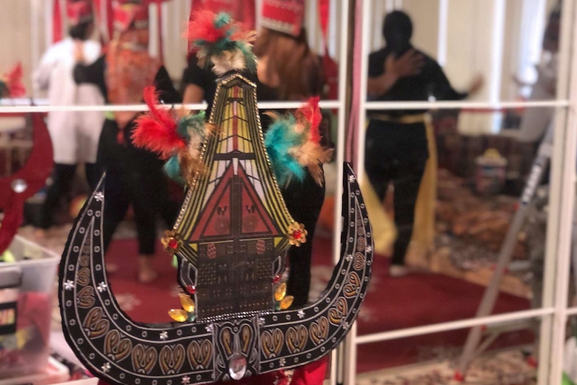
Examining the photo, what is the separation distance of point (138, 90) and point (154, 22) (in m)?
1.11

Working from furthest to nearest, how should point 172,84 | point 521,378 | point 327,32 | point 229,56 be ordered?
point 521,378 → point 327,32 → point 172,84 → point 229,56

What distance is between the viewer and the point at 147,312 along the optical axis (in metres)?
2.13

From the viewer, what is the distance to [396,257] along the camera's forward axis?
9.52 ft

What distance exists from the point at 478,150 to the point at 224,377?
2.32 meters

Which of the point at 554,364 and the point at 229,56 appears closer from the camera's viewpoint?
the point at 229,56

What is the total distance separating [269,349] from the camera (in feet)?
3.49

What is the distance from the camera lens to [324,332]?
1110 millimetres

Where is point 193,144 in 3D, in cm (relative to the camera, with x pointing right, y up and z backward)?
(-14, 7, -101)

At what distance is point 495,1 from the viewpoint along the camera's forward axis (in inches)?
127

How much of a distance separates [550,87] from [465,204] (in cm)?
79

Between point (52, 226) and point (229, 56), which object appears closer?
point (229, 56)

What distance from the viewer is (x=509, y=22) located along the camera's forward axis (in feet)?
10.5

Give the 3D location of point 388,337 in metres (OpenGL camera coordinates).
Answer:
(0.25, -0.36, -1.75)

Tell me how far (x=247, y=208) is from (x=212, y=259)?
0.30 feet

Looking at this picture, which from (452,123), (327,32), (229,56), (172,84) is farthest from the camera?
(452,123)

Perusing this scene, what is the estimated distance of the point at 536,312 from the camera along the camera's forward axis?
193 cm

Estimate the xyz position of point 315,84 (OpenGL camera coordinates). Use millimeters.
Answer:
(92, 362, -2365)

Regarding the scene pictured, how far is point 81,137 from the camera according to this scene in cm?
290

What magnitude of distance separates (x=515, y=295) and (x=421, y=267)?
463 millimetres

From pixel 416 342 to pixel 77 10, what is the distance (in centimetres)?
199

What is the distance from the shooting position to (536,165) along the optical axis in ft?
7.14

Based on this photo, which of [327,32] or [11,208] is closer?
[11,208]
